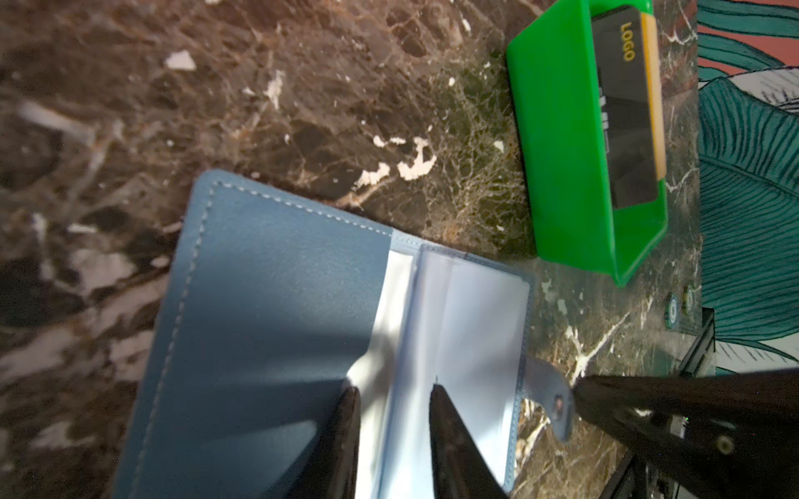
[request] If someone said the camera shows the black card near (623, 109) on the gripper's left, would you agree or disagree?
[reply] Disagree
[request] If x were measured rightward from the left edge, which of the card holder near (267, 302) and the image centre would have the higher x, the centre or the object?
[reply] The centre
